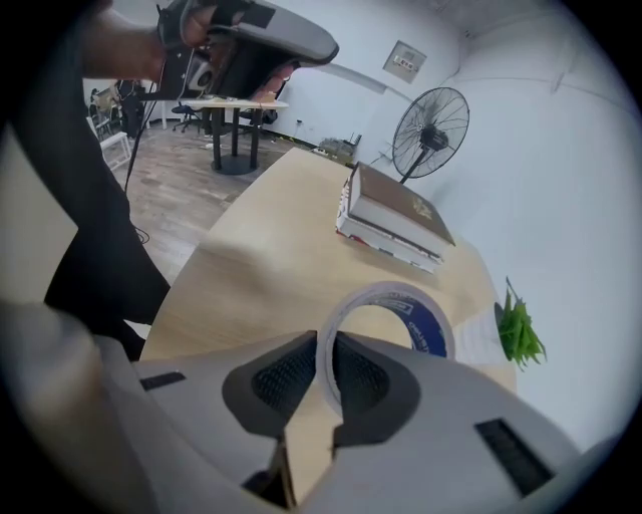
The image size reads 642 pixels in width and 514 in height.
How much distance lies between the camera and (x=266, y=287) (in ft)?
0.560

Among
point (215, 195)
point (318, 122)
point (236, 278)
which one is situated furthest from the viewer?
point (318, 122)

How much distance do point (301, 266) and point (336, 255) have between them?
6.1 cm

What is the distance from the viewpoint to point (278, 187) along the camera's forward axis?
0.281 meters

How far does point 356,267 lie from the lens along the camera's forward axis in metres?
0.235

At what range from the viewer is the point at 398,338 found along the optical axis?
0.187 metres

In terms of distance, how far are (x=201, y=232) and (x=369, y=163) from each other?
8.459ft

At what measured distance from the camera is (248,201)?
23.5 cm

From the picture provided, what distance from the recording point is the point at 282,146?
6.799 ft

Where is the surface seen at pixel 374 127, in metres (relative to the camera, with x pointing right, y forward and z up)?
(0.775, 1.830, 1.985)

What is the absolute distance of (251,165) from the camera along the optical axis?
142.2 centimetres

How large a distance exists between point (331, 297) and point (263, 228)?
141 millimetres

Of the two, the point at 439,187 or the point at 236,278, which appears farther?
the point at 439,187

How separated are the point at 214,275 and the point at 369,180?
0.927 feet

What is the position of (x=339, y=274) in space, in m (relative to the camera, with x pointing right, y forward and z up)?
(0.023, 0.216, -0.024)

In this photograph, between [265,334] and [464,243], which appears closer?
[265,334]

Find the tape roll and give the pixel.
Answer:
(435, 336)

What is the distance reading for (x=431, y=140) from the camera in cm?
78.8
